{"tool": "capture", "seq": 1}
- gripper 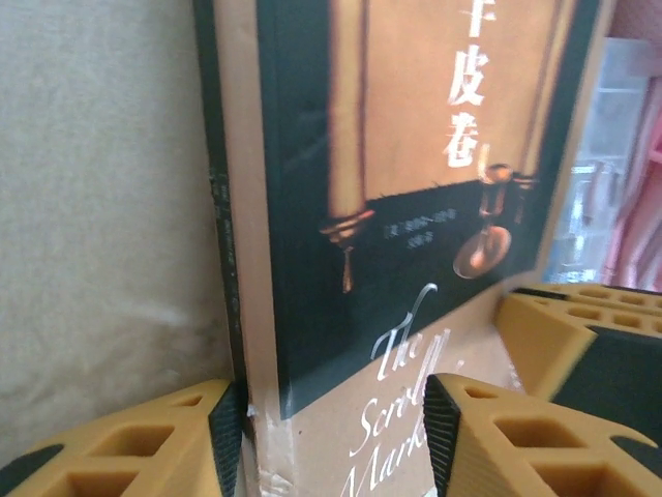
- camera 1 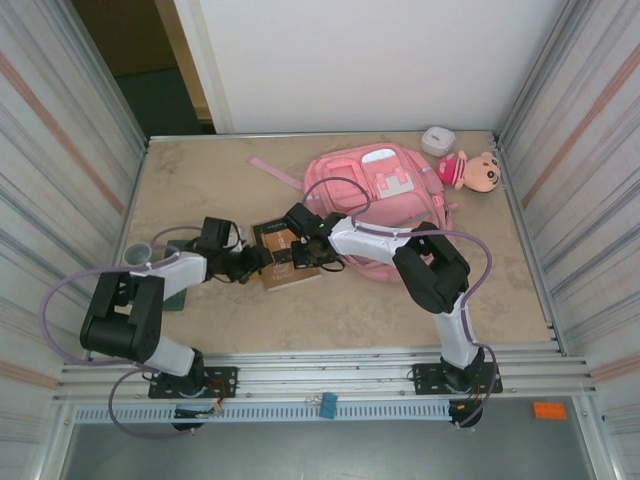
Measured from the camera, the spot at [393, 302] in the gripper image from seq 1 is 105mm away.
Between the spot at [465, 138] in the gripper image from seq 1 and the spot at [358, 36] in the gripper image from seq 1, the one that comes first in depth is the spot at [358, 36] in the gripper image from seq 1.
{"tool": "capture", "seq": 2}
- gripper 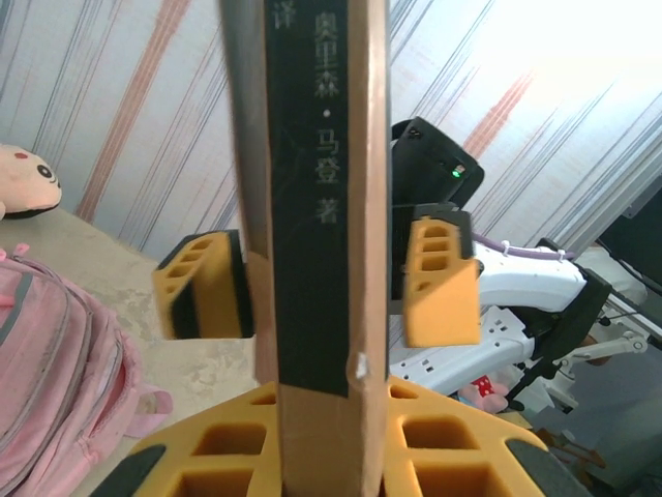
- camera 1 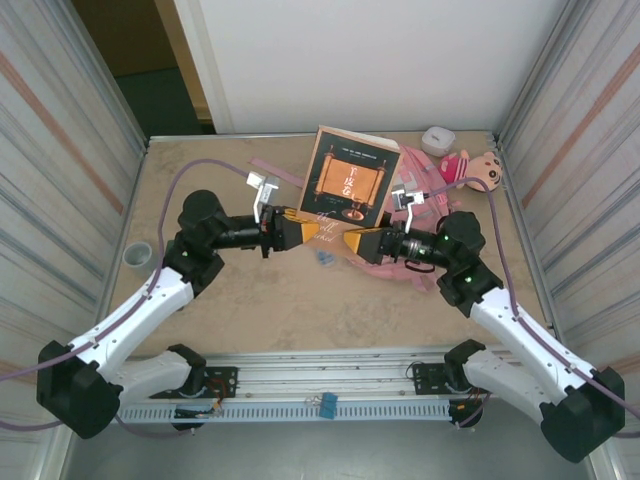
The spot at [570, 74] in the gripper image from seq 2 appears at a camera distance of 661mm.
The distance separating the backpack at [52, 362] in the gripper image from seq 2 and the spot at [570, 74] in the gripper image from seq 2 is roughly 818mm.
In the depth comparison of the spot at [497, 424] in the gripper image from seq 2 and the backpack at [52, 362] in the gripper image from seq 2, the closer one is the spot at [497, 424] in the gripper image from seq 2.
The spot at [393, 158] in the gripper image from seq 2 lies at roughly 256mm from the camera.
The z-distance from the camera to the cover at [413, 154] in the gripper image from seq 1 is 94mm.
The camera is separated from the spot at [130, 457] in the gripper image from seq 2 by 60mm.
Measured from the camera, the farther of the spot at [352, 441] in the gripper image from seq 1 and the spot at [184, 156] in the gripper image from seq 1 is the spot at [352, 441] in the gripper image from seq 1.
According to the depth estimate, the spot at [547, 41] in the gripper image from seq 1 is 117mm from the camera.
